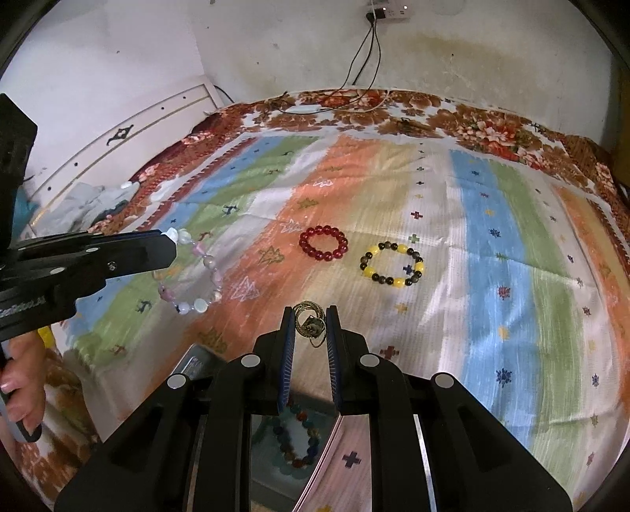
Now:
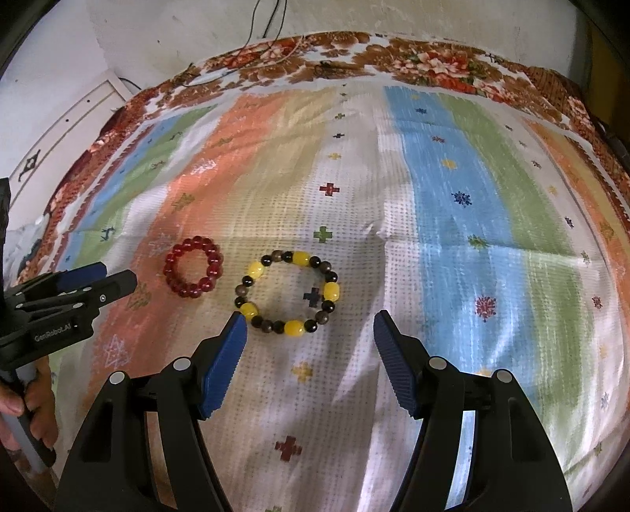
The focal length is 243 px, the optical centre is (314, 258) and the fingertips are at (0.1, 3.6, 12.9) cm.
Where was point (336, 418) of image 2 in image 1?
[420, 335]
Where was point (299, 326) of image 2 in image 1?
[402, 281]
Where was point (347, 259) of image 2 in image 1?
[427, 253]
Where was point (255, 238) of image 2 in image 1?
[371, 233]
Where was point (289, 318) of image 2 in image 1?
[395, 277]
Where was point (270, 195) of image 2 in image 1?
[379, 212]
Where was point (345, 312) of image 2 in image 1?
[426, 279]
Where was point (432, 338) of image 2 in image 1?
[472, 300]
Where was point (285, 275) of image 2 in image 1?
[391, 256]
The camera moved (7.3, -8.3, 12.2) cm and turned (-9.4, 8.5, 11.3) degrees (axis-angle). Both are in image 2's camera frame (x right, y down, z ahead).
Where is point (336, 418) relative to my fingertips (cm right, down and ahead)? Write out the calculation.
Same point in image 1: (420, 335)
Lens distortion: too large to triangulate
Estimated depth ~ 13.4 cm
Right of the camera ~ 1.5 cm
Down from the camera ~ 10.5 cm
Offset = (right, down, depth) - fingertips = (1.5, 10.5, 13.4) - (0.1, 3.6, 12.9) = (1.4, 6.9, 0.5) cm
Between the fingers? no
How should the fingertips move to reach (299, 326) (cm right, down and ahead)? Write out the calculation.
Same point in image 1: (402, 281)
Lens distortion: small
Without the rotation = (402, 281) rotated by (9.4, -8.5, -11.3) degrees = (362, 228)
Shift in y = 228 - 326 = -98 px
Pixels from centre = 228 - 258 = -30 px
Depth = (focal length * move down - pixels from centre * move ahead) / shift = (243 * (-8.3) - (-30) * 12.2) / (-98) = (-2016.9 - (-366)) / (-98) = -1650.9 / (-98) = 16.8 cm
Right of the camera ~ -1.0 cm
Down from the camera ~ 4.9 cm
Offset = (right, down, depth) - fingertips = (-1.0, 4.9, 16.8) - (0.1, 3.6, 12.9) = (-1.1, 1.3, 3.9) cm
Between the fingers? no
